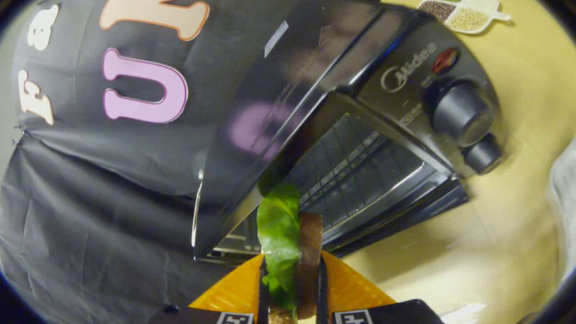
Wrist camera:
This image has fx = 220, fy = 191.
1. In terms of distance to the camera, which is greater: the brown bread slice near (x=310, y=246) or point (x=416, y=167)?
point (x=416, y=167)
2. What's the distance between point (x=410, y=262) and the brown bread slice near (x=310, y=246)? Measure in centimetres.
18 cm
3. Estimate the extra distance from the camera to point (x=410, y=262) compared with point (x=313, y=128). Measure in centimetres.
10 cm
